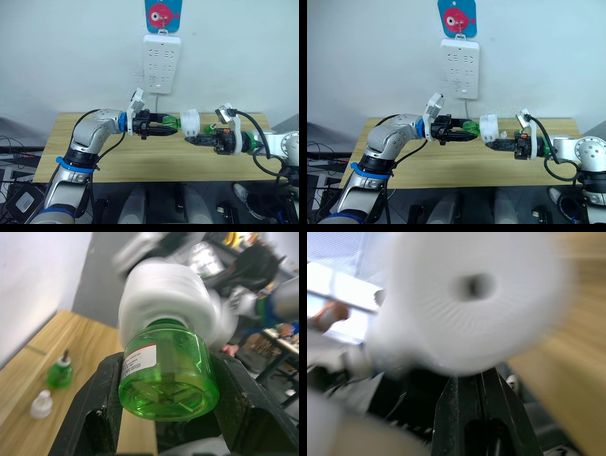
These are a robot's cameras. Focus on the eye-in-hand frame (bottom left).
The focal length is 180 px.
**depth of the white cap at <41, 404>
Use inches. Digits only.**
10.3

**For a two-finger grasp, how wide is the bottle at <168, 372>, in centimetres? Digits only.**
3.7

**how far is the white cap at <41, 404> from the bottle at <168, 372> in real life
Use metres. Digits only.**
0.267

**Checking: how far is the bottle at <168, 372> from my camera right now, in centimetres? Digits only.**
6.4

